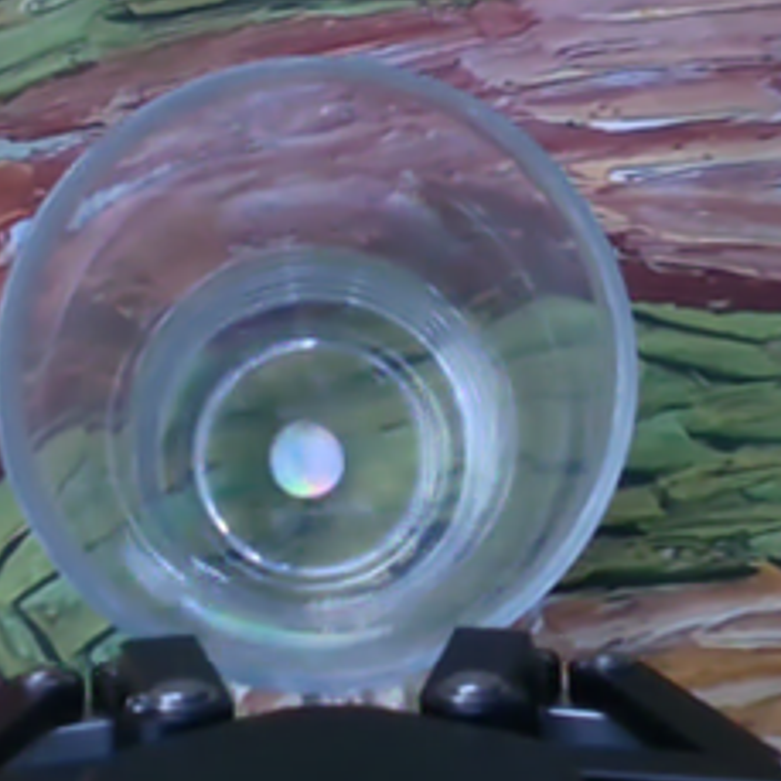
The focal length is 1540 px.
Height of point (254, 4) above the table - 0.000 metres
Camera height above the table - 0.342 metres
